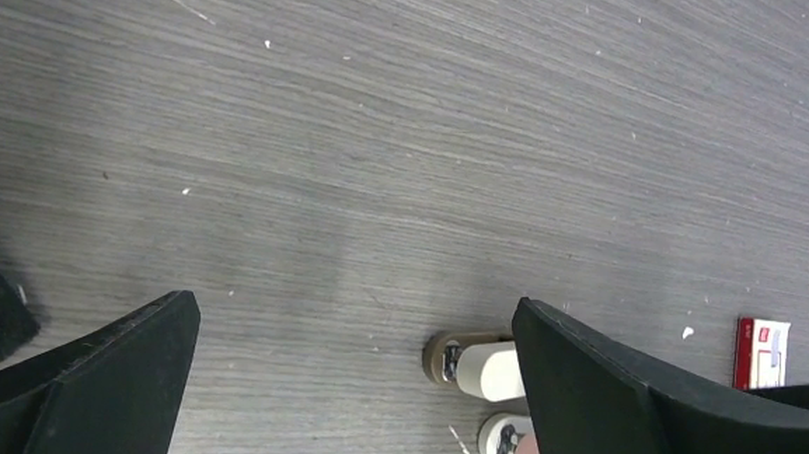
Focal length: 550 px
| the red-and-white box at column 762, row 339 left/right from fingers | Right 0.268 meters |
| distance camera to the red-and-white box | 0.360 meters |
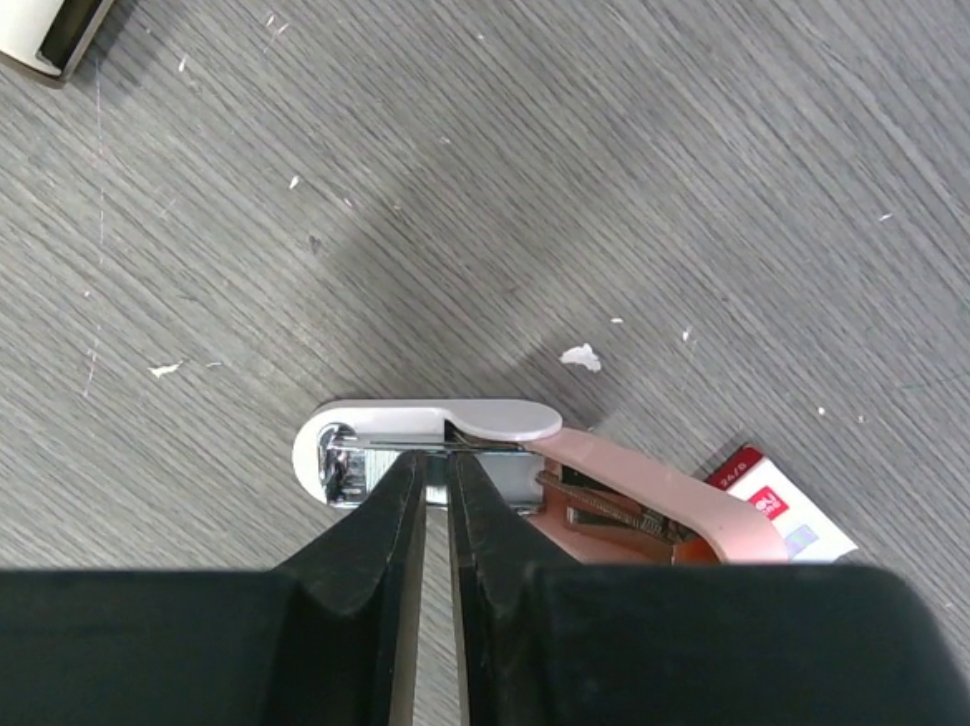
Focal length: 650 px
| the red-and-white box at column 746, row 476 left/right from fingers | Right 0.080 meters |
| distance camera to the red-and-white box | 0.166 meters |
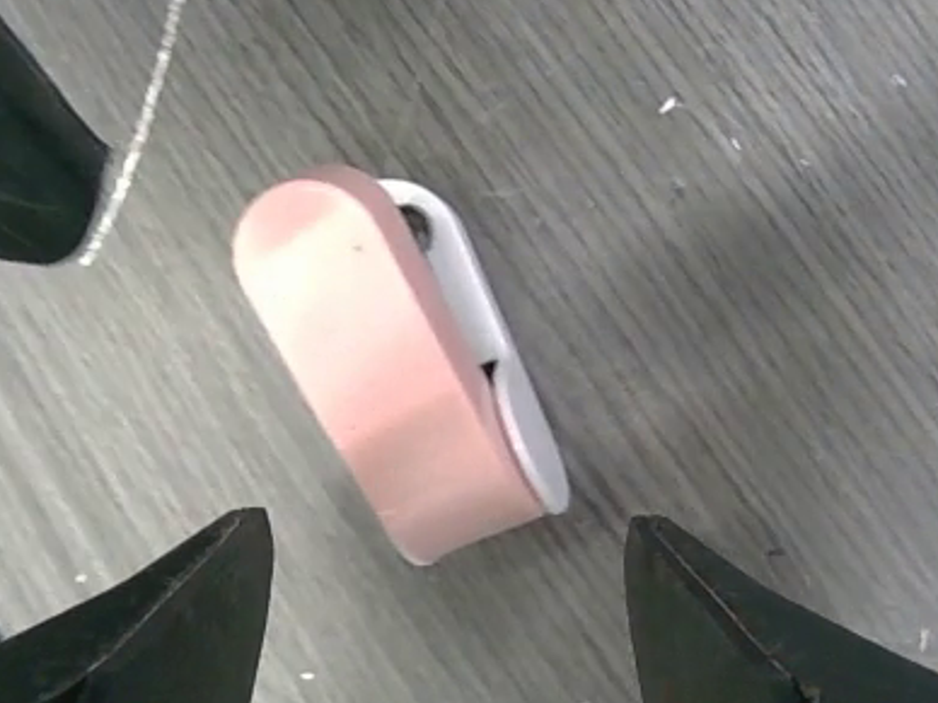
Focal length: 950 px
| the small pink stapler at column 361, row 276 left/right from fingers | Left 0.011 meters |
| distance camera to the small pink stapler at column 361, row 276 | 0.130 meters |
